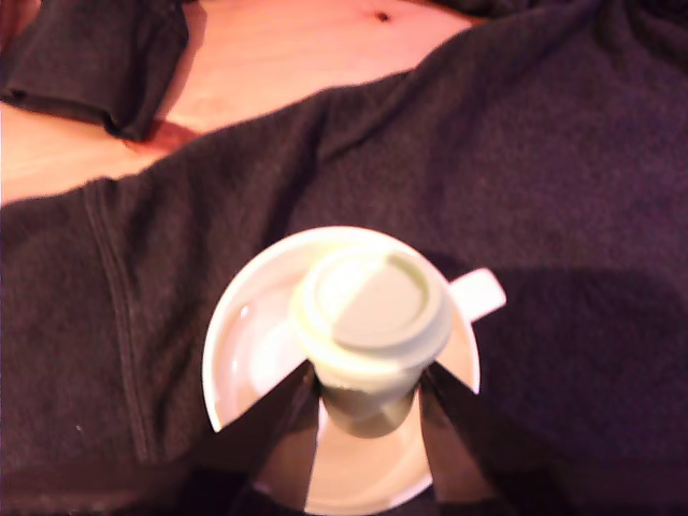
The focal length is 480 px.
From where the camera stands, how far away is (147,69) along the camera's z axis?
24.6cm

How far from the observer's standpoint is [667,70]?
0.30m

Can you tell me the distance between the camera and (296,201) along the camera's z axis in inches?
9.38

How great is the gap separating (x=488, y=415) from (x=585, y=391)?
0.16 metres

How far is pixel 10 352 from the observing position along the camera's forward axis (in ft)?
0.66

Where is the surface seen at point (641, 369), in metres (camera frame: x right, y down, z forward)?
(0.142, 0.052, 0.236)

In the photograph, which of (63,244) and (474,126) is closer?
(63,244)

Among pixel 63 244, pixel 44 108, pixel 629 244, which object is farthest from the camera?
pixel 629 244

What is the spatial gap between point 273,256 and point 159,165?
0.10 meters

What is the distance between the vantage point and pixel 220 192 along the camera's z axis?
0.23m

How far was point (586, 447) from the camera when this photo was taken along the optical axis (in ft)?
0.72

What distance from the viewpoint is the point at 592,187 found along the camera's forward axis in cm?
26.9

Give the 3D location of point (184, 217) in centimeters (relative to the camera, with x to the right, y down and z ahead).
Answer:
(-7.4, -2.0, 22.2)

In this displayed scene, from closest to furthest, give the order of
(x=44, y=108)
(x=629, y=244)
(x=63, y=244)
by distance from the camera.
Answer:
(x=63, y=244), (x=44, y=108), (x=629, y=244)

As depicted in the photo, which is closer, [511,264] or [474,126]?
[511,264]

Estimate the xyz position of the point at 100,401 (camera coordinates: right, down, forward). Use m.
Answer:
(-0.100, 0.056, 0.197)

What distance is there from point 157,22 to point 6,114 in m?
0.09

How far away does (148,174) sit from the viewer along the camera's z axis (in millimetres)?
219

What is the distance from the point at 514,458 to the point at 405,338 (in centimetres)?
3.0

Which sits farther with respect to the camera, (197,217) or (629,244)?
(629,244)

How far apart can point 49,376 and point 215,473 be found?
0.561 ft

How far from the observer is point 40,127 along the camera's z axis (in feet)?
0.80

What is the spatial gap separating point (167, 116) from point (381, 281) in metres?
0.19
